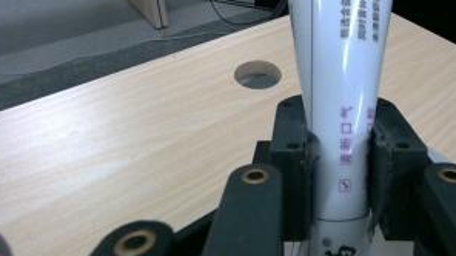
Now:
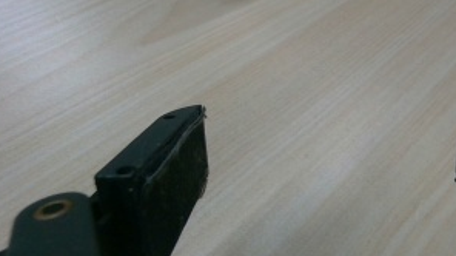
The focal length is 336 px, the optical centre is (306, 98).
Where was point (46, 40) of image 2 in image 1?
out of view
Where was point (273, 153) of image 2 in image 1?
out of view
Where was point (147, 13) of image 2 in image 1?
out of view
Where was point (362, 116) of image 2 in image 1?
out of view
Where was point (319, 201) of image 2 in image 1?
out of view
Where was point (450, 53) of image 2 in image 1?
out of view
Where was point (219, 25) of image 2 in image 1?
out of view
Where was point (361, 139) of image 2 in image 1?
out of view
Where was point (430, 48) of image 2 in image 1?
out of view
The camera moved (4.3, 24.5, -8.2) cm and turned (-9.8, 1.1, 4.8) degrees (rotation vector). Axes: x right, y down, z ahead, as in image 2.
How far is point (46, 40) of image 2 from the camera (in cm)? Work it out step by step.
Same point in image 1: out of view, so can't triangulate
Depth ≈ 18.5 cm
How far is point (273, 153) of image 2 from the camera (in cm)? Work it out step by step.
Same point in image 1: out of view, so can't triangulate
Depth ≈ 14.9 cm
